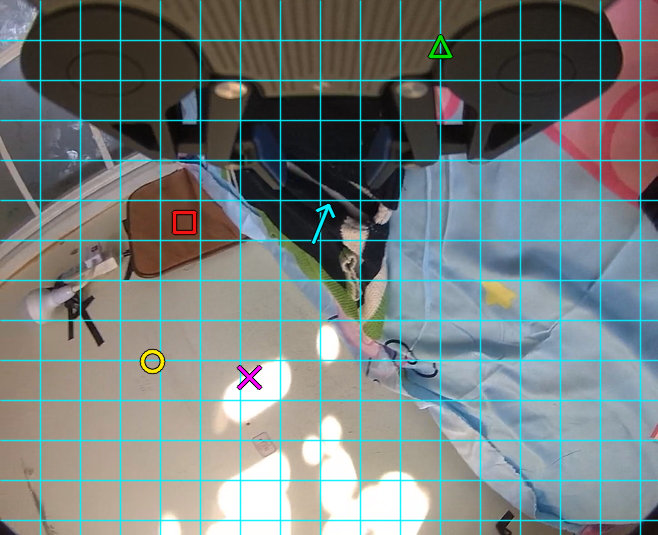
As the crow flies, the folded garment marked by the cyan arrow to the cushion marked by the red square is 47 cm.
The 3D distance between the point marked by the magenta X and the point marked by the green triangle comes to 48 cm.
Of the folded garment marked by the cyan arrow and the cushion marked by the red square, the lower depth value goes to the folded garment.
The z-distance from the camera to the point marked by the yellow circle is 45 cm.
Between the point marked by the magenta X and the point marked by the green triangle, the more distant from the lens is the point marked by the magenta X.
